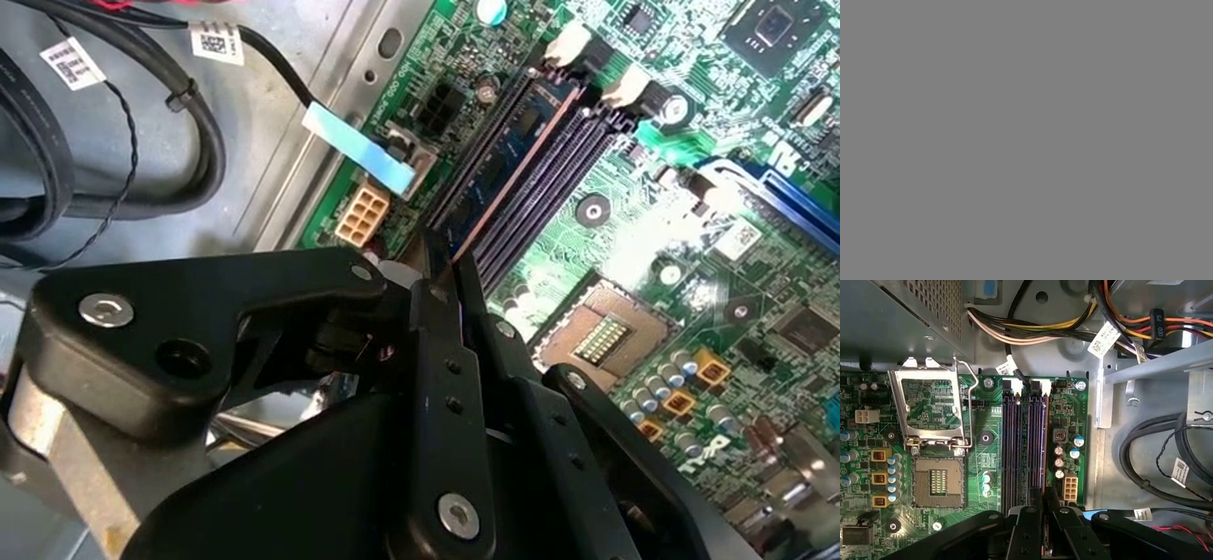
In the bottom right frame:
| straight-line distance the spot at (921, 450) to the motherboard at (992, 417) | 62 millimeters |
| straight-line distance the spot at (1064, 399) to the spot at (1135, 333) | 66 millimeters |
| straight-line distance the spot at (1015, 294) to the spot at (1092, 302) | 64 millimeters |
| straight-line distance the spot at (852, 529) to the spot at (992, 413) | 148 millimeters |
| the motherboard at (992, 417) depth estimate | 182 millimeters |
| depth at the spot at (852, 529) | 185 millimeters |
